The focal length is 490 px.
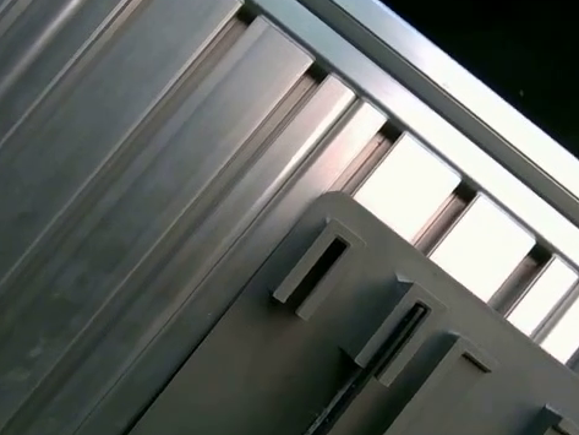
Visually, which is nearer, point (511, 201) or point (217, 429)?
point (217, 429)

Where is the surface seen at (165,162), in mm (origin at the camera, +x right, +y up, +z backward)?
(-49, 22, -192)

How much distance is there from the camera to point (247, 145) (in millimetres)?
196

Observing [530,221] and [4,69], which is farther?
[530,221]

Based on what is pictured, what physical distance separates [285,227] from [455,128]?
8.2 cm

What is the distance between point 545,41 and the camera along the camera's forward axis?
1.05m

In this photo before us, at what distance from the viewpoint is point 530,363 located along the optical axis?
0.20 meters

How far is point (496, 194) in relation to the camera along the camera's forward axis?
20.7 cm

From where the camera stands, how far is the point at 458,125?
207 millimetres

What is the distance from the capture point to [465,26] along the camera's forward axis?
103.1 centimetres

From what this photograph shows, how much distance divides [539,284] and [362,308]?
76 millimetres

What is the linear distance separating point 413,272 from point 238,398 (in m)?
0.09

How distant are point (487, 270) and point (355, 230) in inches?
2.32

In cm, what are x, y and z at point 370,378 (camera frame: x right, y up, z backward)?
(3.1, -6.2, -18.8)

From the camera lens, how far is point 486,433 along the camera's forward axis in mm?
195

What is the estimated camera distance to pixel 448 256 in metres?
0.20

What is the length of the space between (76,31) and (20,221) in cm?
7.9

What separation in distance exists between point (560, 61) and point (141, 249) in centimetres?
110.7

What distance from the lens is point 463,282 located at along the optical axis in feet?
0.67

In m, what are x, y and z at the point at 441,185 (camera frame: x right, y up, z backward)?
(0.062, 0.013, -0.204)
